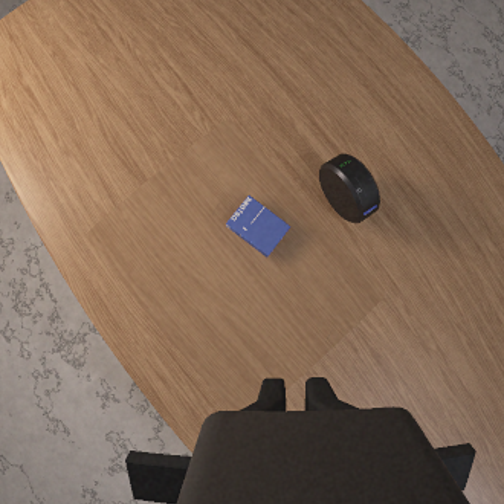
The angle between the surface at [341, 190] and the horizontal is 89°.
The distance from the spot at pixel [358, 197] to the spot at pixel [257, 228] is 12.9cm.
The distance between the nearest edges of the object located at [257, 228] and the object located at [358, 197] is 6.5cm.
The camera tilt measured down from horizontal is 81°.
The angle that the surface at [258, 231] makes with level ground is 0°.
